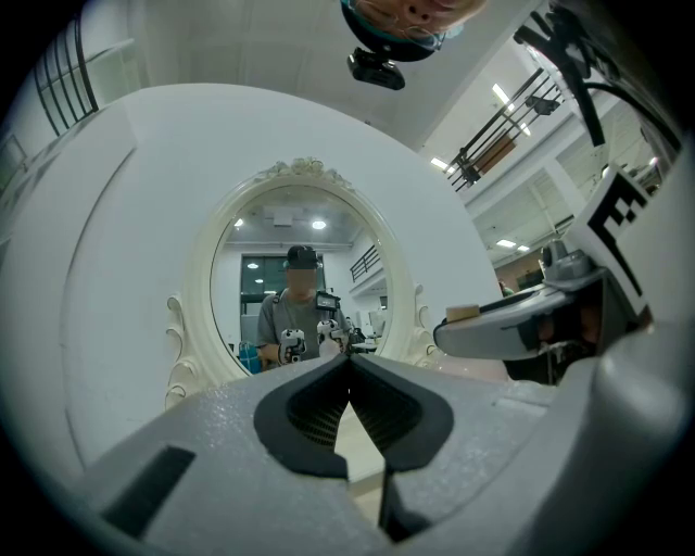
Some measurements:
Query: In this picture, how far from the camera is the spot at pixel (212, 226)? Round it. Reply in plain English.
Result: Roughly 31 cm.
Query: How far apart are the spot at pixel (495, 232) and the spot at pixel (278, 162) in real space, point to point? Round it. Reply in plain English.
Result: Around 488 cm, point to point.
Query: How far from the camera would you say the spot at pixel (495, 232) is? Round it. Reply in plain English.
Result: About 321 cm from the camera.
Query: For the spot at pixel (225, 198) and the spot at pixel (278, 162), which is farther from the camera? Reply in plain English.
Result: The farther one is the spot at pixel (278, 162).
